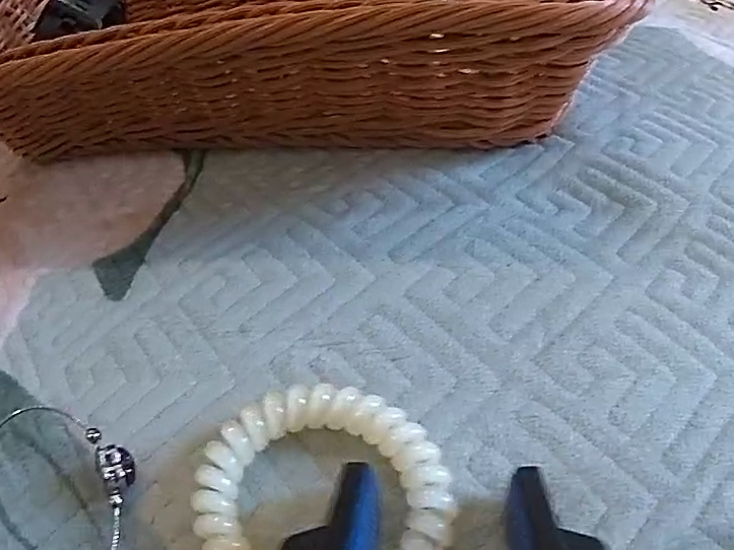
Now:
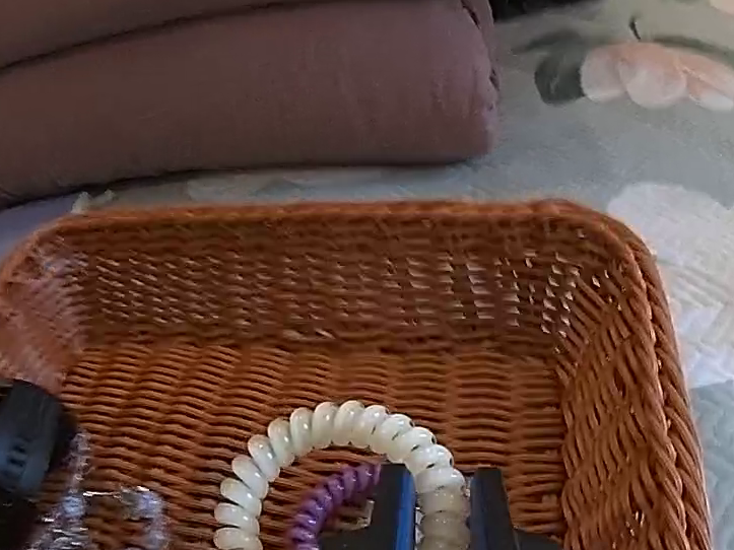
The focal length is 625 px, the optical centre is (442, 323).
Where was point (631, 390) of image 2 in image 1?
out of view
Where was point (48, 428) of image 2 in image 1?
[109, 0]
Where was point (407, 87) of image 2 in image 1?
out of view
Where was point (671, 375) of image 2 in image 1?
out of view
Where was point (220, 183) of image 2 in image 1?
out of view
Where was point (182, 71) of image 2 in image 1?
out of view
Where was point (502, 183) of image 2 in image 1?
out of view
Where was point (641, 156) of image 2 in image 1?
out of view
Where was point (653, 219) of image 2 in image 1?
out of view
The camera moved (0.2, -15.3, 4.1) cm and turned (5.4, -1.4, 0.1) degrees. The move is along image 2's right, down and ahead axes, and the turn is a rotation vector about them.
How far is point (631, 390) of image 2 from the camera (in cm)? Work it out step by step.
Same point in image 1: out of view, so can't triangulate
Depth by eye ~ 18.5 cm
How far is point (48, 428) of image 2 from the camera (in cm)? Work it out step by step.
Same point in image 1: (109, 0)
Lens distortion: too large to triangulate
Depth by eye ~ 18.5 cm
